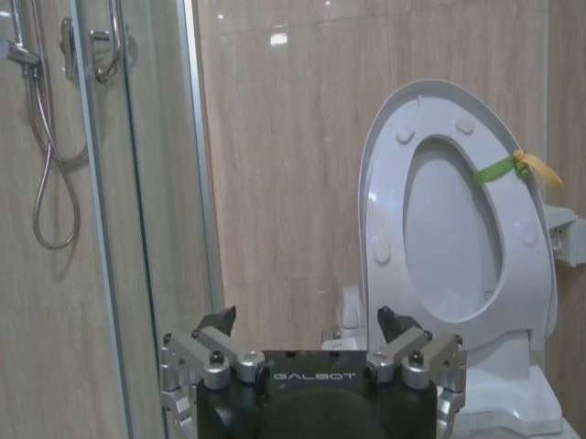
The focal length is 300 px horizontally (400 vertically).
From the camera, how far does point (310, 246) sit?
0.938 m

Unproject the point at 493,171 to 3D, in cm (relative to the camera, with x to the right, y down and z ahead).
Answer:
(42.7, -8.1, 62.6)

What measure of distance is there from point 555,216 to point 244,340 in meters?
0.943

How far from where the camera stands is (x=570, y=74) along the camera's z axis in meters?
0.849

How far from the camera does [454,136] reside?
658mm

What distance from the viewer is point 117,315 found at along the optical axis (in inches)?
18.45

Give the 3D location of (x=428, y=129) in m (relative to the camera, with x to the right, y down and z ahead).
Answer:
(0.307, -0.158, 0.669)

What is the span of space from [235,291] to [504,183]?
0.738 meters

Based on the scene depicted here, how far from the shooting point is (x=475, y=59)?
921 mm

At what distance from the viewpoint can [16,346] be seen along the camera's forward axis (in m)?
0.990

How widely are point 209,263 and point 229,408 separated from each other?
0.852 metres

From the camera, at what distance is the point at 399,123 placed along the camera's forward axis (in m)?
0.684

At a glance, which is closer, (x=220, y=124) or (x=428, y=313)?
(x=428, y=313)

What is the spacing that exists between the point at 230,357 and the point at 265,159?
2.704ft

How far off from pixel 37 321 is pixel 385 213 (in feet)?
3.715

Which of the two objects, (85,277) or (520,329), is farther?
(85,277)

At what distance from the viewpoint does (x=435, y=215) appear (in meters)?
0.679

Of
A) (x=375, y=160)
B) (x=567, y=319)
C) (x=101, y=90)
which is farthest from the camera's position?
(x=567, y=319)

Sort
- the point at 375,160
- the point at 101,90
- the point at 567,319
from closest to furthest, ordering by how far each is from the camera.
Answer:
the point at 101,90 → the point at 375,160 → the point at 567,319

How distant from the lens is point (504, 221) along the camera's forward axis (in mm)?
611

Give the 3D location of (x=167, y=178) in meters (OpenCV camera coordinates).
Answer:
(-0.301, -0.078, 0.711)

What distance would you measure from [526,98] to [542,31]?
15.3cm

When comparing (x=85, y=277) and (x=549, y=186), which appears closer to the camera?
(x=549, y=186)
